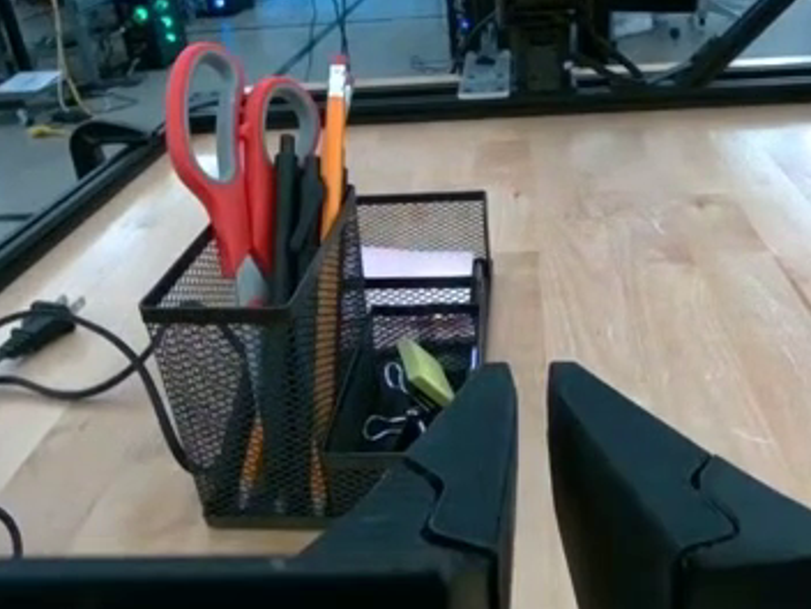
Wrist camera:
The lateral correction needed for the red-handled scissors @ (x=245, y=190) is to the left.
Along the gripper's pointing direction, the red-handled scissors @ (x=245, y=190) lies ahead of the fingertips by 18.6 cm.
